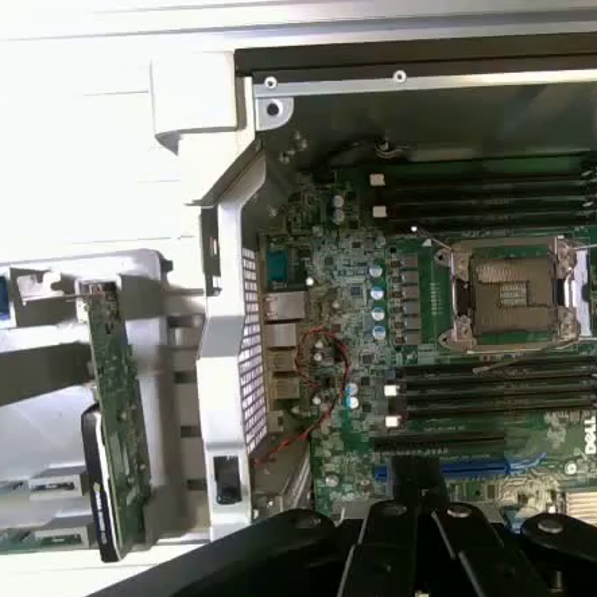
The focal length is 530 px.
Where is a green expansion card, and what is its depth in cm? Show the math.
Position in the image: (112, 425)
Edges: (93, 282), (129, 550)
Span in the image = sqrt((129 - 93)^2 + (550 - 282)^2) = 270 px
True span ≈ 16.2 cm
Depth = focal length * true span / span in the image = 530 * 16.2 / 270 = 31.8 cm
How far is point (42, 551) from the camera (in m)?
0.368
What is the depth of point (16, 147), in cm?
37.9
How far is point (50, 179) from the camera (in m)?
0.379
